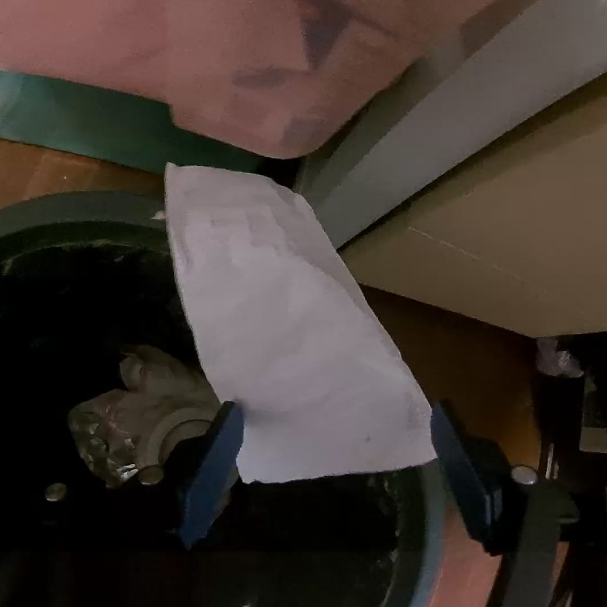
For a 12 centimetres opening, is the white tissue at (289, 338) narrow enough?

yes

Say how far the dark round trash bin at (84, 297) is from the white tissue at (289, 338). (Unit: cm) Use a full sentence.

The distance of the dark round trash bin at (84, 297) from the white tissue at (289, 338) is about 10.8 centimetres.

